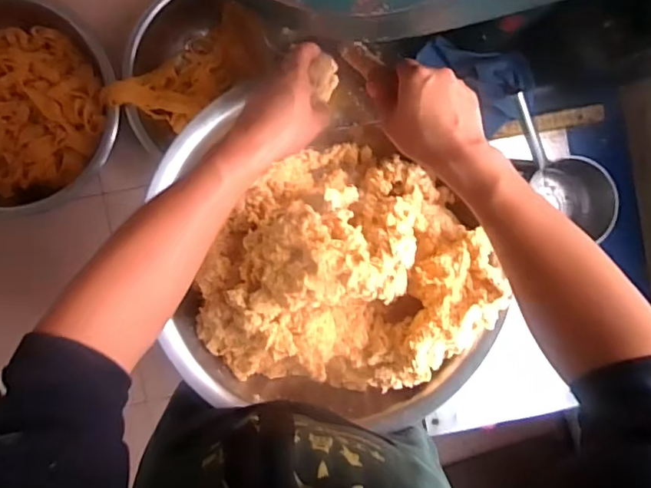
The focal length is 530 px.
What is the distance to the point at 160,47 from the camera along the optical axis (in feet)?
4.31

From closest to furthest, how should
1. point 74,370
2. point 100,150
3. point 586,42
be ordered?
point 74,370, point 586,42, point 100,150

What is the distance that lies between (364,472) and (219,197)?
26.4cm

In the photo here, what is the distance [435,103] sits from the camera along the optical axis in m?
0.47

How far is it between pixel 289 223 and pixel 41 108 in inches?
40.28

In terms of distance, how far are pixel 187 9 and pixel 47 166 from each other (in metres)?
0.53

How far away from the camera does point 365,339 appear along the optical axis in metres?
0.67

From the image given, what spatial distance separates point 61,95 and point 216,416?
3.519 feet

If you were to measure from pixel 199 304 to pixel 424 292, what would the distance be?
0.947 ft

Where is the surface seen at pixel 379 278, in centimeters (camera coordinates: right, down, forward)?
(6.3, 4.0, 62.5)

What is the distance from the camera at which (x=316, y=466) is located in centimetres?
43.8

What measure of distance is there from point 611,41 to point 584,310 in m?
0.44

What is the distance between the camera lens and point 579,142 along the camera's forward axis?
3.365 ft

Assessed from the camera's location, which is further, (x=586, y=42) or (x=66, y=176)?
(x=66, y=176)

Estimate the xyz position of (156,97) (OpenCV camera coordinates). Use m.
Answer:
(-0.411, -0.356, 1.260)

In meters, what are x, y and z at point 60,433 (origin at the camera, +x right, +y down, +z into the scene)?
(-0.170, 0.121, 0.328)

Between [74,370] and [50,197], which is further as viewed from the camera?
[50,197]

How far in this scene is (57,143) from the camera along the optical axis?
1286mm

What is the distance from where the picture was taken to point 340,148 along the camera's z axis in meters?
0.76

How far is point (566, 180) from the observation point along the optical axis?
100.1cm

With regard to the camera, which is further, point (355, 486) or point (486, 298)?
point (486, 298)

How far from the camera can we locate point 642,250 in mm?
1060

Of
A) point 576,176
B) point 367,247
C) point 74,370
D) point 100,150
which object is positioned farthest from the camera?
point 100,150
